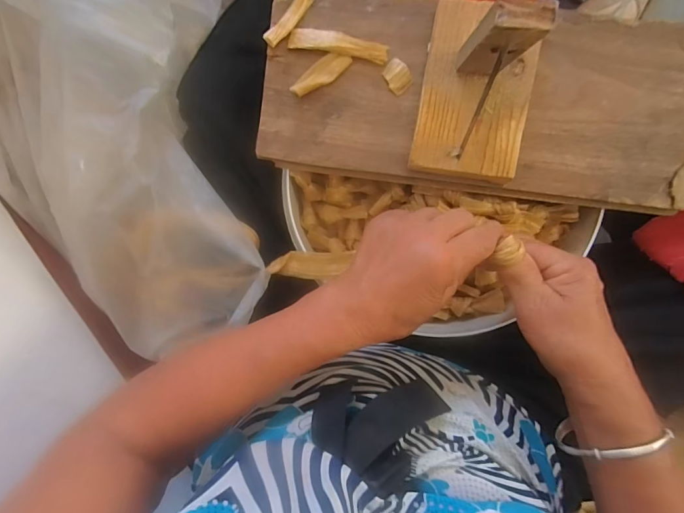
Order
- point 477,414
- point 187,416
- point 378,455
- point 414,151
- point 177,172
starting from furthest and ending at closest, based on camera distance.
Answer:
point 177,172
point 414,151
point 477,414
point 187,416
point 378,455

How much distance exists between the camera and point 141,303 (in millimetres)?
425

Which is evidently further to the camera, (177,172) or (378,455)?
(177,172)

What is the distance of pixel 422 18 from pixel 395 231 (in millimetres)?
209

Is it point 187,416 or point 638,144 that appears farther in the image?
point 638,144

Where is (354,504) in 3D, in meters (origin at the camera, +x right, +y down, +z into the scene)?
(0.006, 0.127, 0.197)

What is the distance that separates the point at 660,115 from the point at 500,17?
0.706ft

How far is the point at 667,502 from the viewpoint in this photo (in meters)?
0.238

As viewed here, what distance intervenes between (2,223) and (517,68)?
608 mm

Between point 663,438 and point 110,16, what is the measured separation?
549 millimetres

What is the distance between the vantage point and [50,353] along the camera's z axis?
41.2 centimetres

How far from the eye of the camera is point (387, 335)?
27.3 cm

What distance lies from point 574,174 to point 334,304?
246 millimetres

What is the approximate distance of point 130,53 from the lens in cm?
35.7

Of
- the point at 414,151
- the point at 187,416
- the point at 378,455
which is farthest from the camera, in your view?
the point at 414,151

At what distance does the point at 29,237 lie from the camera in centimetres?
49.7

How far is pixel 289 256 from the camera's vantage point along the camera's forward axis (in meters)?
0.384

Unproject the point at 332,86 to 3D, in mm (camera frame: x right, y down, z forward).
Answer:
(-9, -155, 350)

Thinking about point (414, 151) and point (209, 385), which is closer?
point (209, 385)

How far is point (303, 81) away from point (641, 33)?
0.290 m

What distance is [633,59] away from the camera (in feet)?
1.110

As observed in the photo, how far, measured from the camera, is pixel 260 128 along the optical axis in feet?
1.158

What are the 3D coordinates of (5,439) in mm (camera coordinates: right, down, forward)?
(-309, 168, 341)
